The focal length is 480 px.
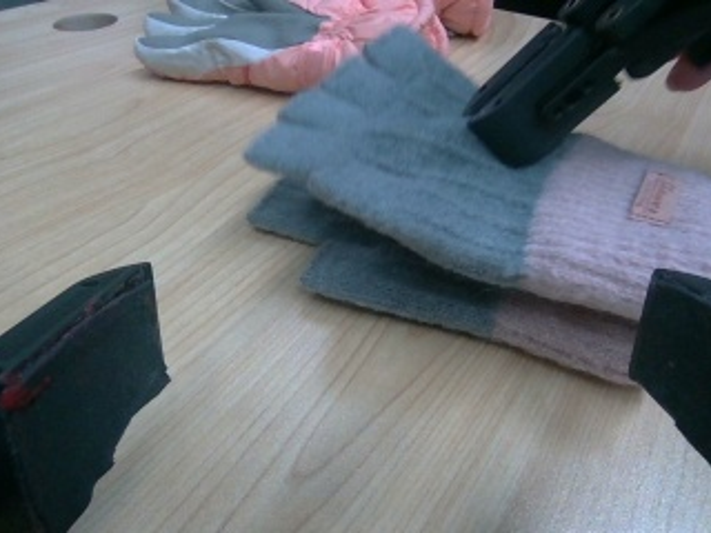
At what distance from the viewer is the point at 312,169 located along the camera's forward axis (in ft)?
0.529

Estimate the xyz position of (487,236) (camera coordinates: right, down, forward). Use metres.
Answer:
(0.038, -0.009, 0.138)

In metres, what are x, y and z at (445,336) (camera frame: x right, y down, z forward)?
(0.029, 0.023, 0.158)

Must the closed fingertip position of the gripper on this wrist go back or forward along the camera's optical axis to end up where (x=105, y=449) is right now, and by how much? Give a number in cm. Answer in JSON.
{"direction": "back", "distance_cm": 3.9}

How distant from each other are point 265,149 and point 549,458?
5.18 inches

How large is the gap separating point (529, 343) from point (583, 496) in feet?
0.146

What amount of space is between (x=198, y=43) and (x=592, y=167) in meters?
0.232

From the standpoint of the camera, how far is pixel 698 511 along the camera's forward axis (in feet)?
0.391

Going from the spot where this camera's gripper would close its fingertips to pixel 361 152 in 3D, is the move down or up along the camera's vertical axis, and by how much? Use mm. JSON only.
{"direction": "up", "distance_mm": 45}

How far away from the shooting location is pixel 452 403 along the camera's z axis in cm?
14.0

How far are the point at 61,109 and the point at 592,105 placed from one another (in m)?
0.277

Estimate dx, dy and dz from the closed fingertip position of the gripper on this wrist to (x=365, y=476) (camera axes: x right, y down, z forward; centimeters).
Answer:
(-0.7, 4.7, 1.0)

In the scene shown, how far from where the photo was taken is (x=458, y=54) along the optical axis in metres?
0.349

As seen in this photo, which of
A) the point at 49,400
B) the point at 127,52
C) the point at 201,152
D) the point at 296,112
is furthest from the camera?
the point at 127,52

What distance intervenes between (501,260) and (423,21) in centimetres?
18.3

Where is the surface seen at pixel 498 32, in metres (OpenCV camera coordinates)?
(0.115, -0.189, 0.387)

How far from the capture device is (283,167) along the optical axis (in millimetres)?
166

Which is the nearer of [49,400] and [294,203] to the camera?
[49,400]

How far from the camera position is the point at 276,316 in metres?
0.163

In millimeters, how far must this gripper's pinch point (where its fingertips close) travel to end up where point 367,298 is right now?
49

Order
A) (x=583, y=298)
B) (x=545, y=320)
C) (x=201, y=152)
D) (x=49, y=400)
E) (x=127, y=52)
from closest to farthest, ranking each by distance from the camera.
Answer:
1. (x=49, y=400)
2. (x=583, y=298)
3. (x=545, y=320)
4. (x=201, y=152)
5. (x=127, y=52)

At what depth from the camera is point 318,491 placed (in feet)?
0.393

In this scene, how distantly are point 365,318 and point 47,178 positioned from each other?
16.8cm

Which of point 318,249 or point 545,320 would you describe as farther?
point 318,249

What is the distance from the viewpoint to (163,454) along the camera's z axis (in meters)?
0.126

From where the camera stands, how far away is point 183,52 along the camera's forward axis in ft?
0.933

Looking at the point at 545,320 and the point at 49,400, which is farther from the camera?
the point at 545,320
